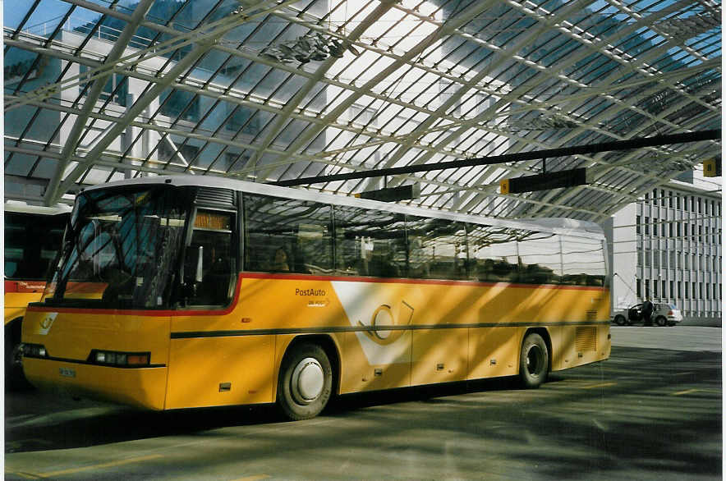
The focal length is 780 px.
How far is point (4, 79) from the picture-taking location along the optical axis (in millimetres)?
24703

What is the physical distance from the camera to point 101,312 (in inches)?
349

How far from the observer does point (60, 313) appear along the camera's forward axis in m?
9.27

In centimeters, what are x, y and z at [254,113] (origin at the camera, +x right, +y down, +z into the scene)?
(-453, -528, 3262)

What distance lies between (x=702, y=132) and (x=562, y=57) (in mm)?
19419

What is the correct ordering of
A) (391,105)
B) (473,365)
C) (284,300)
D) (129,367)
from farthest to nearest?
(391,105) → (473,365) → (284,300) → (129,367)

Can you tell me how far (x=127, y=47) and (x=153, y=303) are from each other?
18.9 m

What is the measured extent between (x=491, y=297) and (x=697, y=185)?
46.1 metres

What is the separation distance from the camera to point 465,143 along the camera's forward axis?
41500mm

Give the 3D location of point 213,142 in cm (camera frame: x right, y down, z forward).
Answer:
(-622, -410, 3272)

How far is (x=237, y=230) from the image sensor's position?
32.1 feet

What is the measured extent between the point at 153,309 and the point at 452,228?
609 cm

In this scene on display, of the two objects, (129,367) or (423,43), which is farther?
(423,43)

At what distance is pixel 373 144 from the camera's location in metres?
35.9

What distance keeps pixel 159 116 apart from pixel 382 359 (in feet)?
69.3

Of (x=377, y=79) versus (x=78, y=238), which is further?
(x=377, y=79)

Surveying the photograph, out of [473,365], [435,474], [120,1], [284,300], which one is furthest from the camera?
[120,1]

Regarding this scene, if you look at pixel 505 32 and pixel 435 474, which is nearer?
pixel 435 474

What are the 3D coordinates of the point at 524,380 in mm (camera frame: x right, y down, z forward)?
(3042, 2640, 14781)

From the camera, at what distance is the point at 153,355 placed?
8688 millimetres

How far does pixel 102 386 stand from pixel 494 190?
4068cm

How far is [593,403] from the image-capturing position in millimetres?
12219

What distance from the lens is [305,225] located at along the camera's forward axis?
10.7 meters
